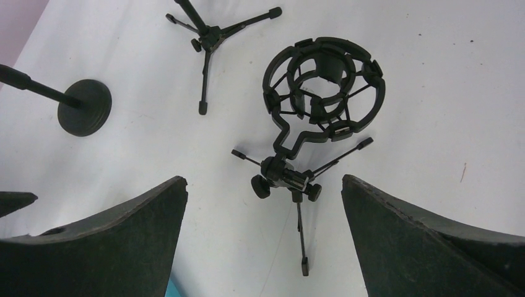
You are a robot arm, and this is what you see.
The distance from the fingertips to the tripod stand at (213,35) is 34.5 centimeters.
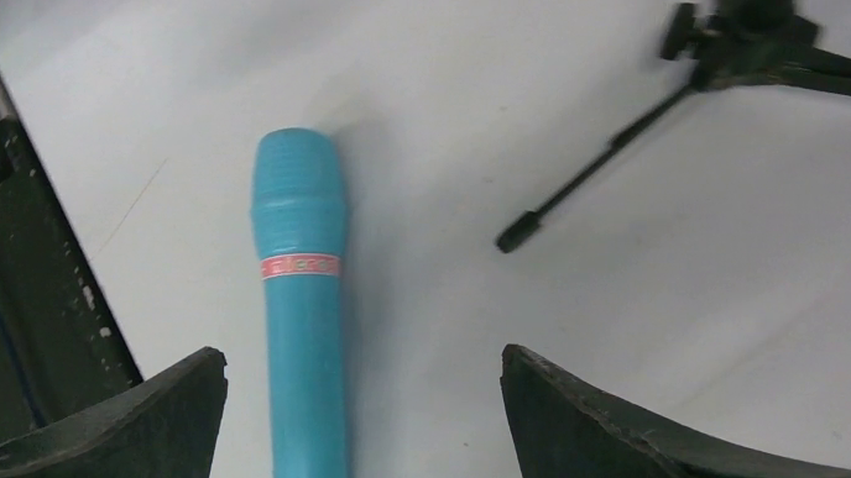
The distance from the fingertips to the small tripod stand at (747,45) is 19.0 centimeters.
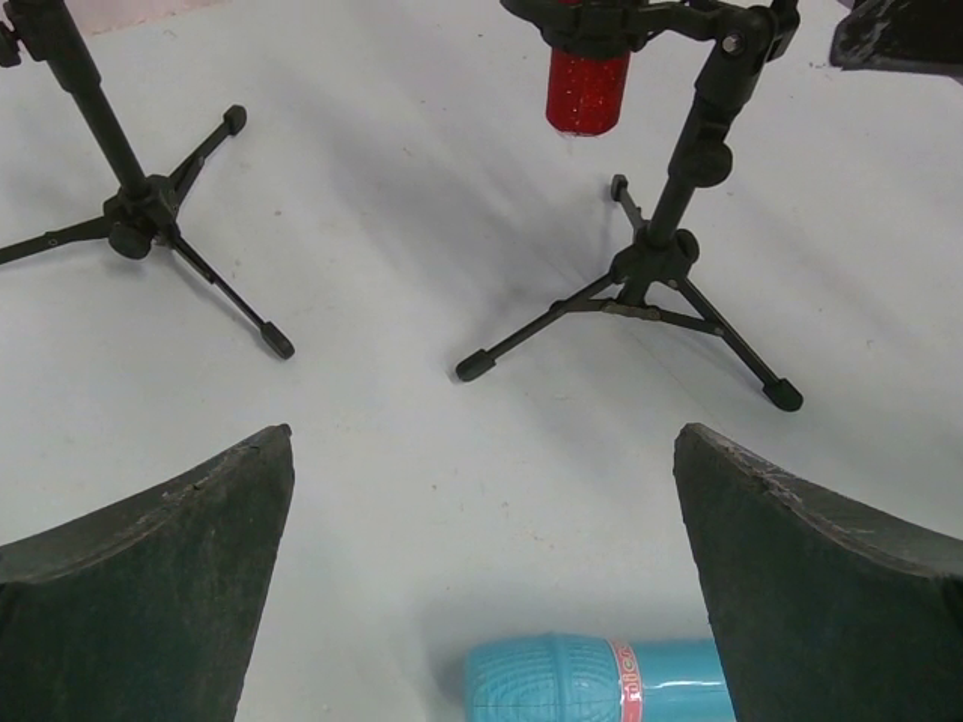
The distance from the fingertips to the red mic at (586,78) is 22.5 centimeters.
